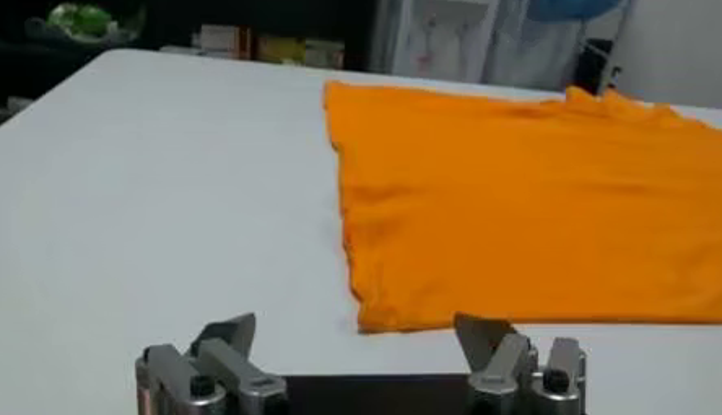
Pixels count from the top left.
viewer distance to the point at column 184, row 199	41.1 cm
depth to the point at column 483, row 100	69.7 cm
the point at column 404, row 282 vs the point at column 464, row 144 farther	The point at column 464, row 144
